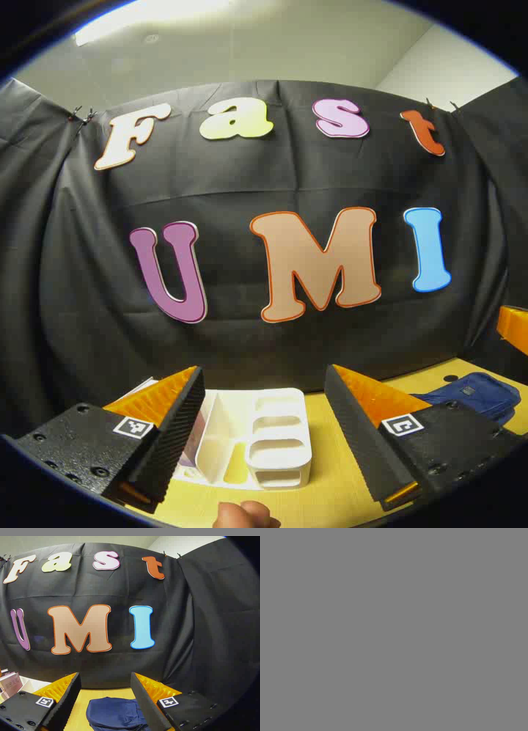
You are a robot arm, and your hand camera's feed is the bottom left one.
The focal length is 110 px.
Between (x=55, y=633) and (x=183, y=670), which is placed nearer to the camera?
(x=55, y=633)

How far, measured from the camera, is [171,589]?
0.868m

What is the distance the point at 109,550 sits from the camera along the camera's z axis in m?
0.649

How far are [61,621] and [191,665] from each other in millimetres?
1023

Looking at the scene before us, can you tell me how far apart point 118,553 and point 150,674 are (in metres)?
1.118

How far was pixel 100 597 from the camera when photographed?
2.088ft

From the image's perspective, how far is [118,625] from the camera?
0.678 meters

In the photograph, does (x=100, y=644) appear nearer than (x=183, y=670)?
Yes

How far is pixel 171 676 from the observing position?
78.3 cm

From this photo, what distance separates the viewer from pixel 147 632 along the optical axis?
732mm

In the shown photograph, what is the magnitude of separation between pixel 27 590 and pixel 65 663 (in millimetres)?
609

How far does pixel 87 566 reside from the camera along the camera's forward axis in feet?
1.921

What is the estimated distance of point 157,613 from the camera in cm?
79.0

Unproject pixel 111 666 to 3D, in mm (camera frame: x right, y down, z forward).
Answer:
(-111, 235, 653)

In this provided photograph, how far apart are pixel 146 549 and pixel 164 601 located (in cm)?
74.2

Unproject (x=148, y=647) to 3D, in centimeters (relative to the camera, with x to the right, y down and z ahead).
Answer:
(12.9, 11.0, 72.5)

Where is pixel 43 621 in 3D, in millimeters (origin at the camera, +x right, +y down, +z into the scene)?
(-507, -77, 491)

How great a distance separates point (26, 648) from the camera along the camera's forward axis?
0.445 meters

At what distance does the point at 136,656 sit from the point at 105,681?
0.289 meters

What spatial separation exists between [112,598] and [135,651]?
0.420 metres
